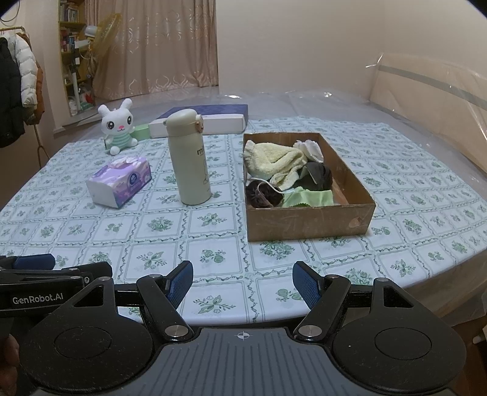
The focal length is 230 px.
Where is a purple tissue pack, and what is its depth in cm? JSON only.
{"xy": [120, 181], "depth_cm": 43.8}
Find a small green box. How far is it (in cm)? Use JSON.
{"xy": [141, 130], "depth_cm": 77.5}
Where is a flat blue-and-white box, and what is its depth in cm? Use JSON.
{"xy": [223, 123], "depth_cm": 75.2}
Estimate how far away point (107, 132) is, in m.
0.655
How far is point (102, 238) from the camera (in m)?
0.376
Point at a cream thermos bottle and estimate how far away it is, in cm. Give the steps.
Position in the image: (190, 158)
Opposite edges: (171, 161), (205, 154)
Apparent size = sqrt((205 - 171)**2 + (161 - 154)**2) = 35 px
True size ~ 6.6 cm
Distance from the camera = focal length * true size / apparent size = 230 * 6.6 / 35 = 43.4 cm
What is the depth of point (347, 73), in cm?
140.7
